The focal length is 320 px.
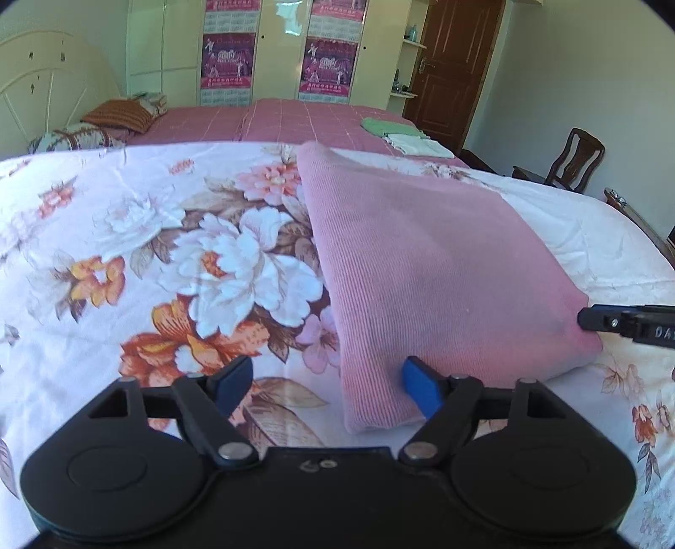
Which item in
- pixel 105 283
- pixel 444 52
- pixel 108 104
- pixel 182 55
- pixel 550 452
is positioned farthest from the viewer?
pixel 444 52

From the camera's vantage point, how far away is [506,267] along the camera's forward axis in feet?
0.688

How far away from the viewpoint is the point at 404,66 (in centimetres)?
222.6

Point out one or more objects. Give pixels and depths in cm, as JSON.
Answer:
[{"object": "pink checked cover", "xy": [295, 123], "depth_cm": 125.4}, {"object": "wooden chair", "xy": [574, 161], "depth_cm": 167.3}, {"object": "brown door", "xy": [452, 72], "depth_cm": 230.6}, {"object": "floral bedspread", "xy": [169, 254], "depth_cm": 22.0}, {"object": "pink knit garment", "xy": [435, 270], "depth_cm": 18.1}]

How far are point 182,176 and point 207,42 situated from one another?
2.122 meters

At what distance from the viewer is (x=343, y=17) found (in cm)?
160.5

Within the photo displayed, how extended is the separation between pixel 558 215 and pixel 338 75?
212.6 centimetres

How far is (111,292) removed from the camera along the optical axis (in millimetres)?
182

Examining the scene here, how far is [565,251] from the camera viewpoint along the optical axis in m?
0.327

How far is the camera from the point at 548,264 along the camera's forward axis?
0.769 feet

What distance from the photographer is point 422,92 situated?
7.980ft

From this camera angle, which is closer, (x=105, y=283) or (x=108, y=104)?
(x=105, y=283)

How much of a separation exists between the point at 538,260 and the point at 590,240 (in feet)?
0.893

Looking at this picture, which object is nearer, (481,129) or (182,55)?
(182,55)

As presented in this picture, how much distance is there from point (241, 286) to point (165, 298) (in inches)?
2.11

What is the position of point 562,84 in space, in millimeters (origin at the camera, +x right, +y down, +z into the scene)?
(1863, -1617, 1585)

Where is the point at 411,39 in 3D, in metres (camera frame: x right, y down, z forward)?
(0.681, -2.072, 1.965)

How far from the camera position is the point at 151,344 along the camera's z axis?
0.164m
